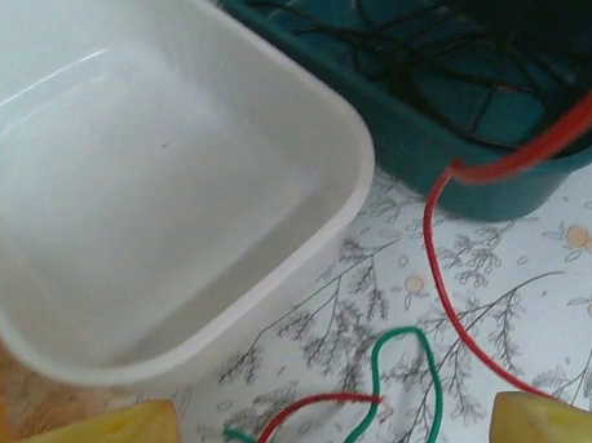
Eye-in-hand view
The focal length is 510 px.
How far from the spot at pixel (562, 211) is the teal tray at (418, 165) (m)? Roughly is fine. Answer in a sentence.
The estimated distance from the spot at pixel (562, 211) to the teal tray at (418, 165) is 0.09 m.
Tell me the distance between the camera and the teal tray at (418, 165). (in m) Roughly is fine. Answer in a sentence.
In this image, the depth of the teal tray at (418, 165) is roughly 0.25 m.
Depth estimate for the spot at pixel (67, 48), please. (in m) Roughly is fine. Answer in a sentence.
The spot at pixel (67, 48) appears at a camera distance of 0.32 m.
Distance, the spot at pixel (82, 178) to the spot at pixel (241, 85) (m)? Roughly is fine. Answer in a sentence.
The direct distance between the spot at pixel (82, 178) and the spot at pixel (241, 85) works out to 0.10 m.
